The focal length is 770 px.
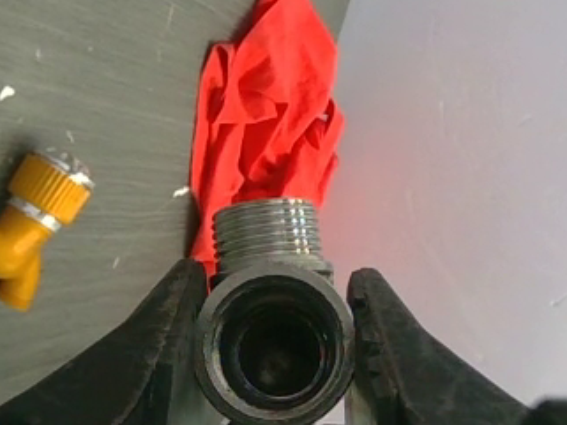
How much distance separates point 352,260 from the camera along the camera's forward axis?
0.858 metres

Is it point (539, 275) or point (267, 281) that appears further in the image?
point (539, 275)

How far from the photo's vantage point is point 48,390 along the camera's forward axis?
0.085 m

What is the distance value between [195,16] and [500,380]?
516mm

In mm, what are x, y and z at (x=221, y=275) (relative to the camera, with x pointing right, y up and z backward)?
(-11, -11, -133)

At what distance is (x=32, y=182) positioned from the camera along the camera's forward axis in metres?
0.377

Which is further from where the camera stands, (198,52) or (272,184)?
(272,184)

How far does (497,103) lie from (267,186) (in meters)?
0.286

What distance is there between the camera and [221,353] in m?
0.124

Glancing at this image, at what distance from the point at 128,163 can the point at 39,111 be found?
0.347 ft

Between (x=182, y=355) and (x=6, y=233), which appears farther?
(x=6, y=233)

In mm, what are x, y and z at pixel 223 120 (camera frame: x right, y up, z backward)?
(-47, 72, -592)

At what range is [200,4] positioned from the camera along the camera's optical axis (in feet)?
1.718

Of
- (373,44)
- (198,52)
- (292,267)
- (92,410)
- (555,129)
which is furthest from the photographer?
(373,44)

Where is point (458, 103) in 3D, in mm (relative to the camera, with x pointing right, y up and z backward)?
(189, 119, -824)

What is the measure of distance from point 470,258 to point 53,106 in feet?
1.756

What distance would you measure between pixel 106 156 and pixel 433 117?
45.7 cm

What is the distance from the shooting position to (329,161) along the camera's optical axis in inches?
32.12

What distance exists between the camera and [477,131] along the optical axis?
2.683 feet

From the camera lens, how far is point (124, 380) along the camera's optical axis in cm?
8.8

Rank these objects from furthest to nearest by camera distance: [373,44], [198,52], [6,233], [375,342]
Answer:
[373,44] > [198,52] > [6,233] > [375,342]

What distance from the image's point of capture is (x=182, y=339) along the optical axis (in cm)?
10.9
